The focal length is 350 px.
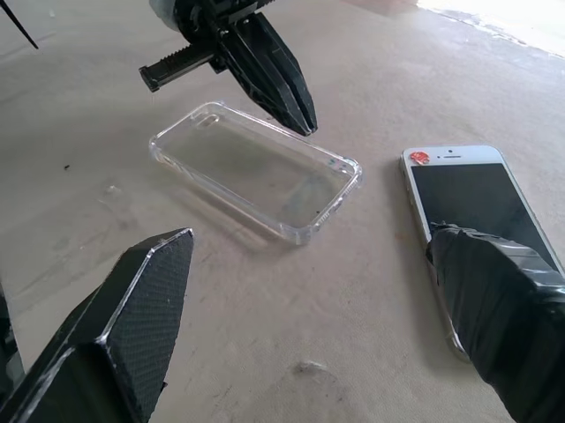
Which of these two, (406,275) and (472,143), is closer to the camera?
(406,275)

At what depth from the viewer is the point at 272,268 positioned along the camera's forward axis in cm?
16.8

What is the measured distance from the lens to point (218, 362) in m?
0.140

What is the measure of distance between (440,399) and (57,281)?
17.6 centimetres

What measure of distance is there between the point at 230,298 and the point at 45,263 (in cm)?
9.9

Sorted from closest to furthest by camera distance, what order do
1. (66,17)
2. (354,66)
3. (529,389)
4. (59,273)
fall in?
(529,389), (59,273), (354,66), (66,17)

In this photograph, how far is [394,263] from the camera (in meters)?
0.167

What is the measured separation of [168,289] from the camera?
0.081 metres

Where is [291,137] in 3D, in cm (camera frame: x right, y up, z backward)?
(0.9, 4.8, -22.7)

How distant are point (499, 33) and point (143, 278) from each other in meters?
0.342

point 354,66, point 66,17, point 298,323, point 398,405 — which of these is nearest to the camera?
point 398,405

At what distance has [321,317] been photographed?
0.151m

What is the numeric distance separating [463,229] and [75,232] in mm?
186

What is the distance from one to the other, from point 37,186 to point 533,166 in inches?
11.59

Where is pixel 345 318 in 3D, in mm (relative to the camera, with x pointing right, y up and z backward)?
(29, -46, -150)

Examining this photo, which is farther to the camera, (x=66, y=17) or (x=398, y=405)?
(x=66, y=17)

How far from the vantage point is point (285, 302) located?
156mm

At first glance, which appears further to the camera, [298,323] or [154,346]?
[298,323]

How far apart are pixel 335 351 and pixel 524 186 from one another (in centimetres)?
14.3

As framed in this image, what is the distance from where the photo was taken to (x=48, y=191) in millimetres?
207

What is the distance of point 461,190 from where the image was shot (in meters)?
0.185

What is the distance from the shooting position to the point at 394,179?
0.201m

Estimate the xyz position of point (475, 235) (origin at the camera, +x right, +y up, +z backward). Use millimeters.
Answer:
(47, -6, -83)
